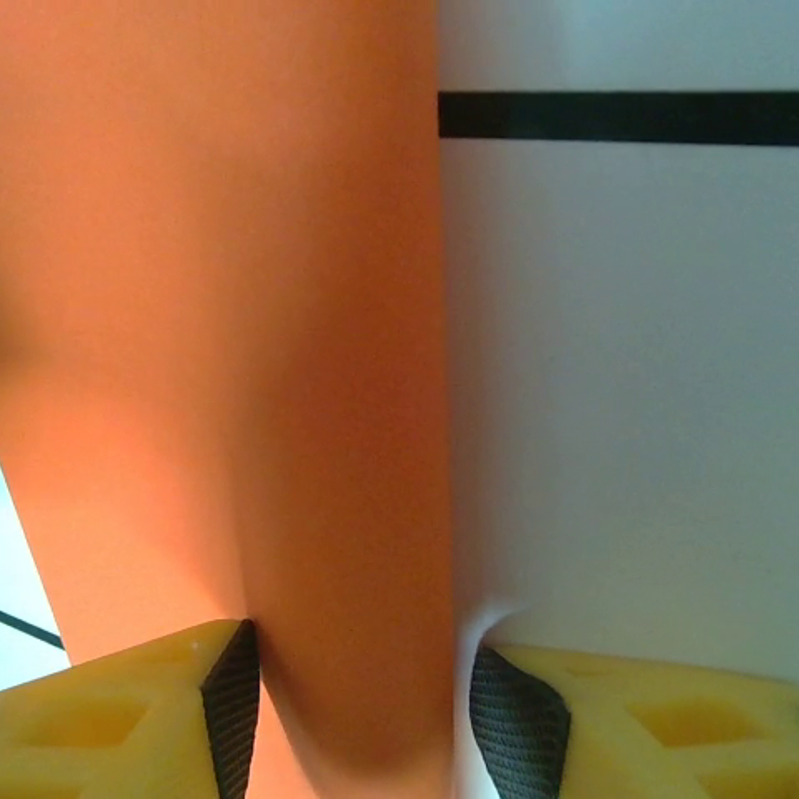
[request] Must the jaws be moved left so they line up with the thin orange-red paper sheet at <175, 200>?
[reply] yes
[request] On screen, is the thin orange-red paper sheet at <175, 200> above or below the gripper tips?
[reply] above
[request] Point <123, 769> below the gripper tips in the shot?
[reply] yes
